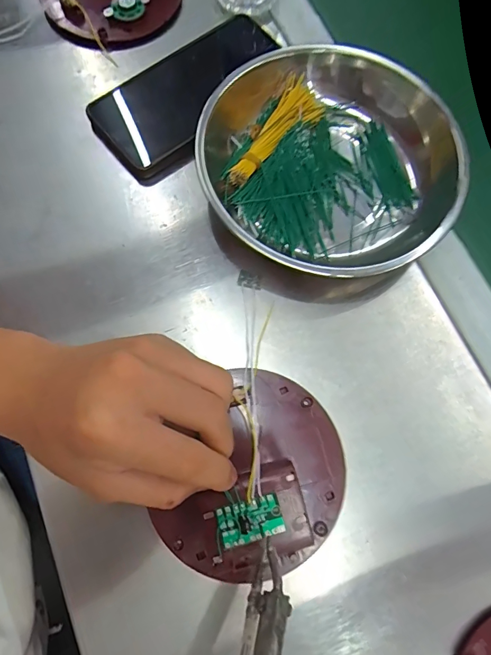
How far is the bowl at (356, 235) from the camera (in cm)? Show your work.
Edge pixels: (196, 169), (469, 169)
Actual span ≈ 19.5 cm
Span in the image = 469 − 196 = 273 px
Focal length ≈ 410 px
Depth = focal length × actual span ÷ span in the image = 410 × 19.5 ÷ 273 = 29.3 cm
